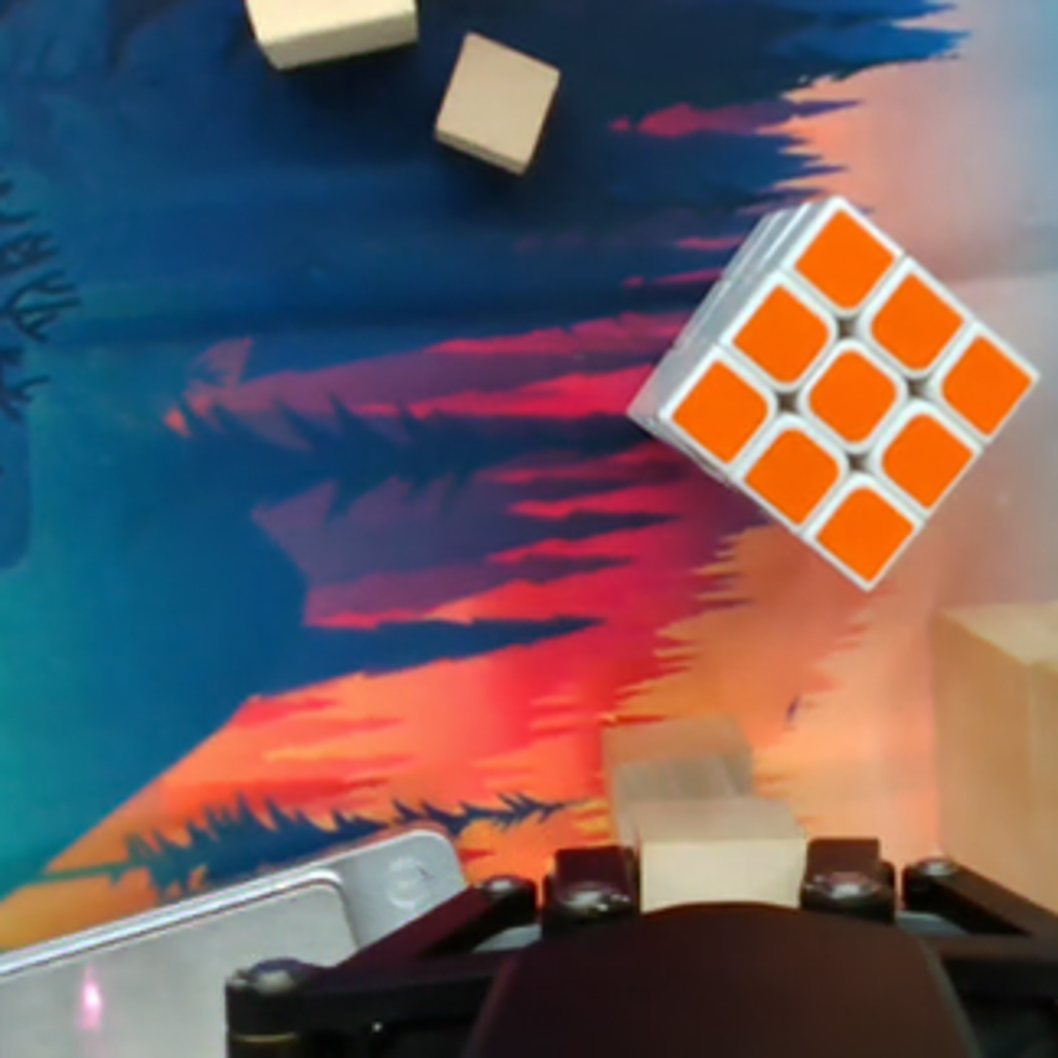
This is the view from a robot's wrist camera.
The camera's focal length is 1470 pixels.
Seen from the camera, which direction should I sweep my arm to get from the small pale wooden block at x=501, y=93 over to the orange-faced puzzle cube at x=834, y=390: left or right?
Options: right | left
right
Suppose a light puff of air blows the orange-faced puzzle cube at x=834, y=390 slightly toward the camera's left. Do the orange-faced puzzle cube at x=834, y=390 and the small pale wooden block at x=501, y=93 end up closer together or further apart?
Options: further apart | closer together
closer together
